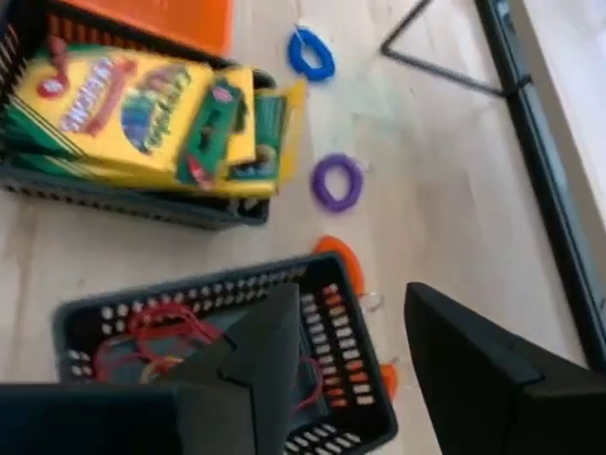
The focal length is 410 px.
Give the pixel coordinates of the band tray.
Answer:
(177, 331)

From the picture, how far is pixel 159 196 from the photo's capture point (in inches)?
9.54

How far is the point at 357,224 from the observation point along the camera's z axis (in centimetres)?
33.9

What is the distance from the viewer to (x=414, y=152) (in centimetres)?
40.7

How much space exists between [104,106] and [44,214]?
7.2 cm

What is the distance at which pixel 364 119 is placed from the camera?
0.390m

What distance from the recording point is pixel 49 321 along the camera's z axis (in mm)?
219

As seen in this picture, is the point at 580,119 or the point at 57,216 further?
the point at 580,119

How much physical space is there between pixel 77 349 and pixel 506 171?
46.0cm

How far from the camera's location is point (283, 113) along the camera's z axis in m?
0.251

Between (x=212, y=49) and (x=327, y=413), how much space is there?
246 mm

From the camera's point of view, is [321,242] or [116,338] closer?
[116,338]

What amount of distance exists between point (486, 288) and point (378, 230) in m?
0.131

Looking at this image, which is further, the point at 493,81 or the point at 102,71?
the point at 493,81

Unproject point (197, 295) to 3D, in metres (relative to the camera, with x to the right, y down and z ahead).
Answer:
(-0.056, 0.036, 0.219)

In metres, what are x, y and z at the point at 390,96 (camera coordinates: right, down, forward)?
(0.091, -0.135, 0.420)

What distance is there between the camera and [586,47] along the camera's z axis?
32.2 centimetres

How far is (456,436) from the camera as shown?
0.075 meters
